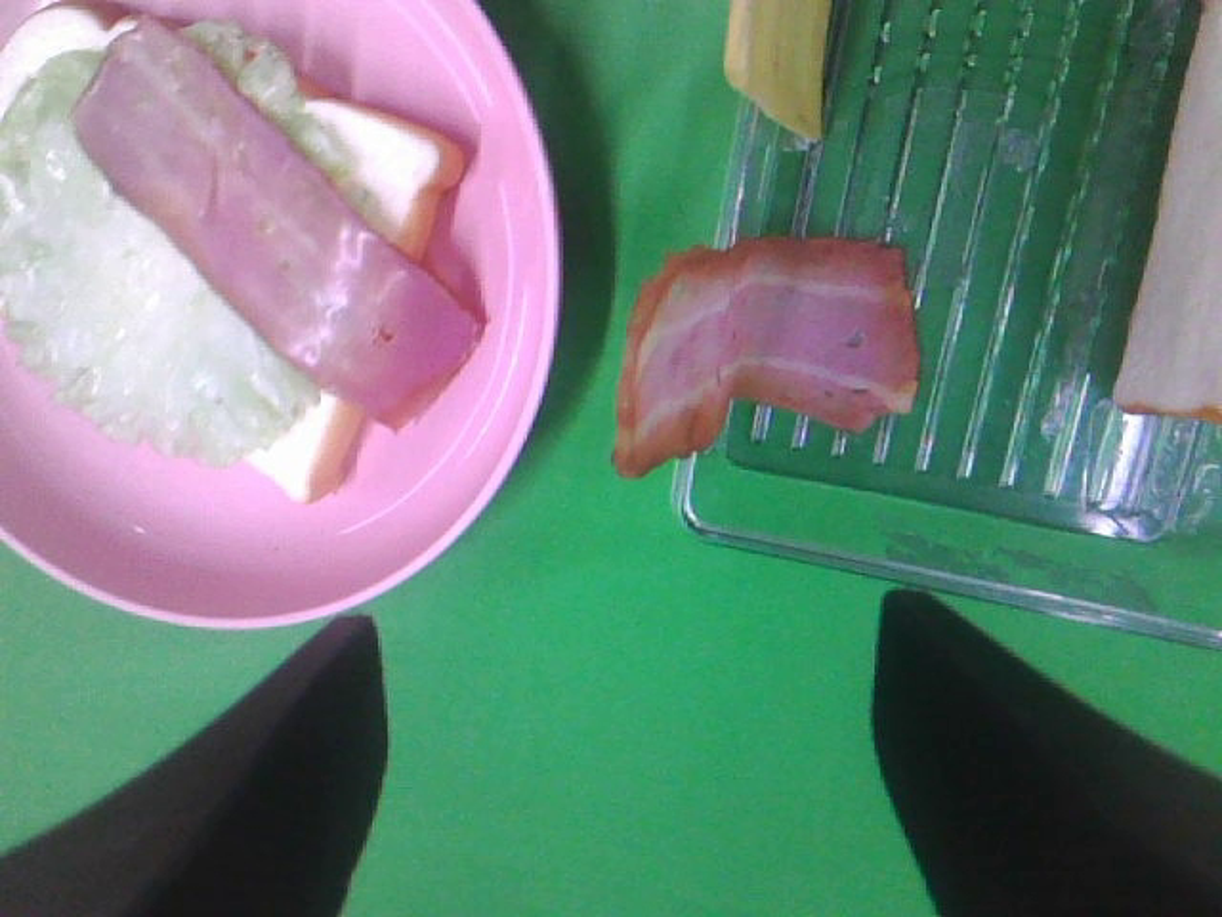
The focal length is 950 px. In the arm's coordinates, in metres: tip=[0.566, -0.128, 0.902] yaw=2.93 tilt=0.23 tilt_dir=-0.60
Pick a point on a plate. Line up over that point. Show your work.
Plate: at (172, 539)
Spot straight below the gripper: (691, 455)
Error right in the image ~ -0.162 m
Error up in the image ~ -0.053 m
Image right, in the arm's axes = (cos(yaw), sin(yaw)) = (cos(2.93), sin(2.93)) = (-0.978, 0.210)
Image up, in the arm's axes = (-sin(yaw), cos(yaw)) = (-0.210, -0.978)
Move = error right * image right + error up * image up = -0.162 * (-0.978, 0.210) + (-0.053) * (-0.210, -0.978) = (0.170, 0.018) m
Goal = tip + move = (0.566, -0.128) + (0.170, 0.018) = (0.736, -0.110) m
Length of the move = sqrt(0.170**2 + 0.018**2) = 0.171 m
Lined up to begin with (within 0.02 m)? 0.171 >= 0.02, so no
